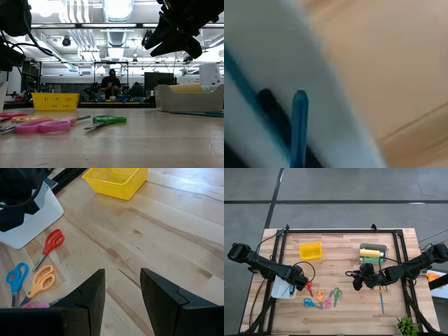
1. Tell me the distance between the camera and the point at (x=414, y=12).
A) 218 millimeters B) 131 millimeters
B
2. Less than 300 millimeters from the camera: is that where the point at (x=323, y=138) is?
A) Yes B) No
A
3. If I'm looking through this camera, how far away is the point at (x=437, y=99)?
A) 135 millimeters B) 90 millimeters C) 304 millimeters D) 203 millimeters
A
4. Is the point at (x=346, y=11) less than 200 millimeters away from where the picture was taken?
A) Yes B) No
A
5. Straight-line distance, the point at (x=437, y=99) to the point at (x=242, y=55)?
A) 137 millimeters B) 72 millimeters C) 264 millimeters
B
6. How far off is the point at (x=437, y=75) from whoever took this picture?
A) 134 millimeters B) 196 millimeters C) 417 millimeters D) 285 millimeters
A
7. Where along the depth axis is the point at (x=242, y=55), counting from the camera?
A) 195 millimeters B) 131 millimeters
B
